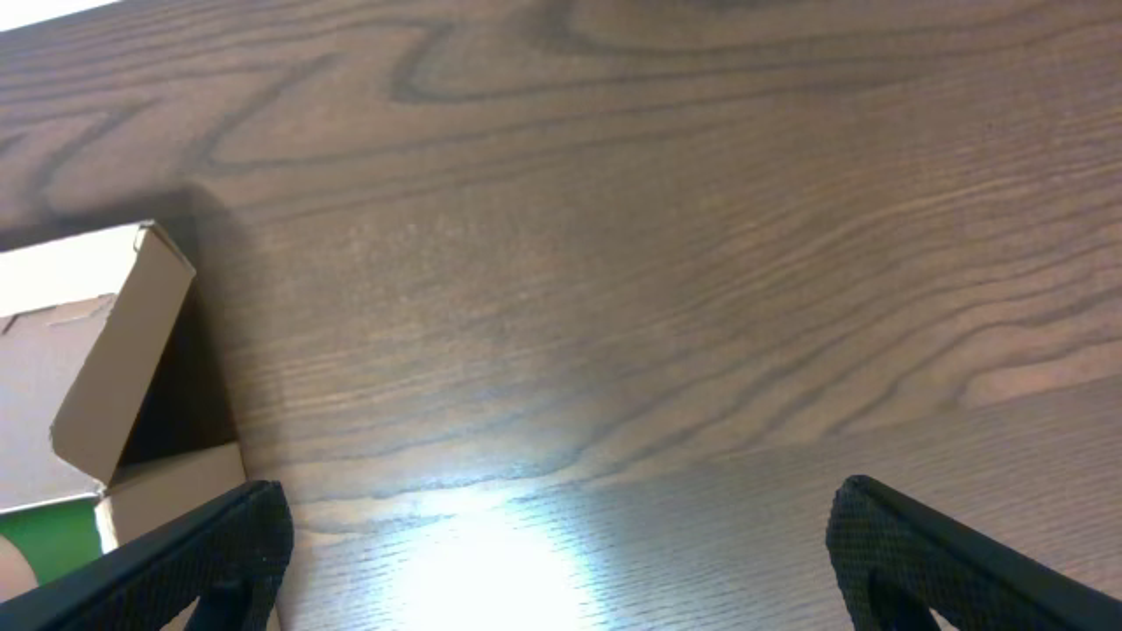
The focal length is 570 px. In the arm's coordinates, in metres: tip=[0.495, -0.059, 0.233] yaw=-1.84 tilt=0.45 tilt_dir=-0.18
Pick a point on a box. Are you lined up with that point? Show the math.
Box: pixel (95, 286)
Spot straight below the gripper: (574, 379)
Error right in the picture ≈ -0.274 m
Error up in the picture ≈ 0.052 m
Picture right, in the arm's axes = (cos(yaw), sin(yaw)) = (cos(-1.84), sin(-1.84)) = (-0.266, -0.964)
Picture up, in the arm's axes = (-sin(yaw), cos(yaw)) = (0.964, -0.266)
Move = error right × picture right + error up × picture up = -0.274 × (-0.266, -0.964) + 0.052 × (0.964, -0.266) = (0.123, 0.250) m
New position = tip + move = (0.495, -0.059) + (0.123, 0.250) = (0.618, 0.191) m
Length of the move = √(0.123² + 0.250²) = 0.279 m
Lined up (within 0.02 m)? 0.279 ≥ 0.02, so no
